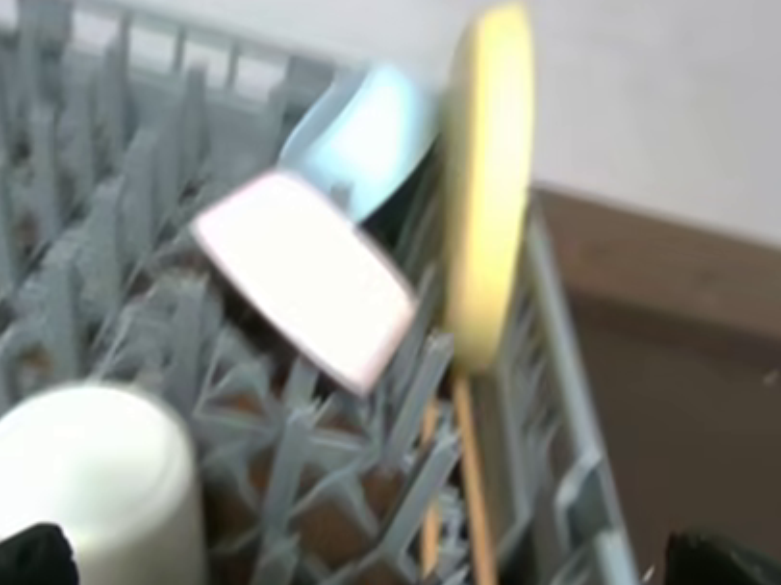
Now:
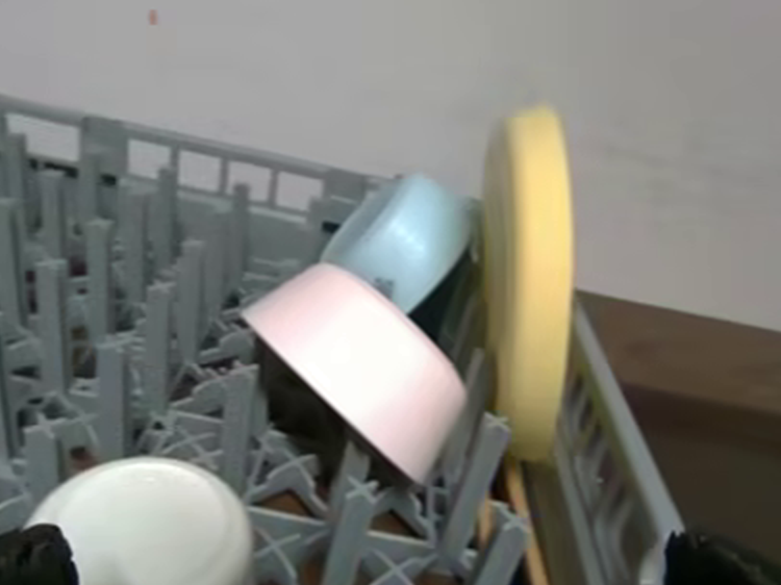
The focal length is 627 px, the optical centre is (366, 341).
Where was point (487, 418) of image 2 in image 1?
[434, 333]
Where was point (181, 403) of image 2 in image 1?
[133, 307]
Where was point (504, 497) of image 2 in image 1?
[450, 397]
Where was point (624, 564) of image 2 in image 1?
[548, 477]
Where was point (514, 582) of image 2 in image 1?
[450, 481]
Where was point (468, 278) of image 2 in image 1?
[431, 178]
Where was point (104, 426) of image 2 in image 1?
[56, 331]
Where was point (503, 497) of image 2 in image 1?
[448, 397]
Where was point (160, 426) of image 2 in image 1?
[113, 331]
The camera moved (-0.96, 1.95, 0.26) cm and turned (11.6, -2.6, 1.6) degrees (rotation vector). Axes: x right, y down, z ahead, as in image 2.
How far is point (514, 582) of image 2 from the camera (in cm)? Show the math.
Match in image 1: (450, 481)
Lens distortion: small
Without the rotation = (450, 481) rotated by (-11.6, 2.6, -1.6) degrees = (492, 621)
Shift in y = 621 - 582 = 39 px
Pixels from centre = 621 - 341 = 280 px
Depth = (focal length * move down - pixels from centre * move ahead) / shift = (627 * 1.95 - 280 * 0.26) / 39 = (1222.65 - 72.8) / 39 = 1149.85 / 39 = 29.5 cm
